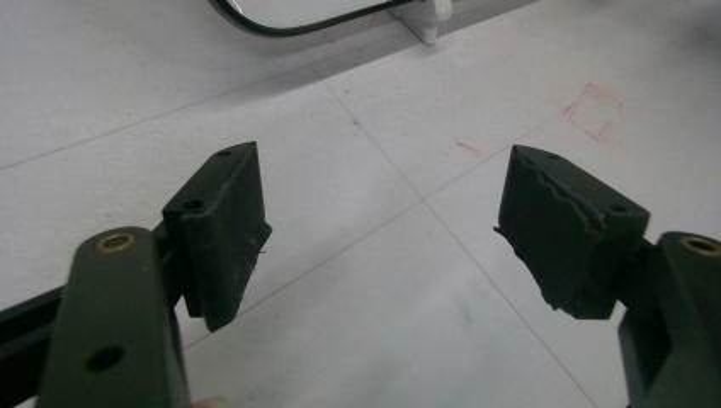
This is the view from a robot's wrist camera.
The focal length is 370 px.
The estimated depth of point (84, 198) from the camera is 13.5 cm.
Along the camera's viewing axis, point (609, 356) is 14.6 cm out.
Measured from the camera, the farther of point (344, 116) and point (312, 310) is point (344, 116).
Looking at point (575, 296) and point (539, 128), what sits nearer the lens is point (575, 296).
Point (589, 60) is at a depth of 24.6 cm.
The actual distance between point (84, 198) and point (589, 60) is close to 29.5 cm.
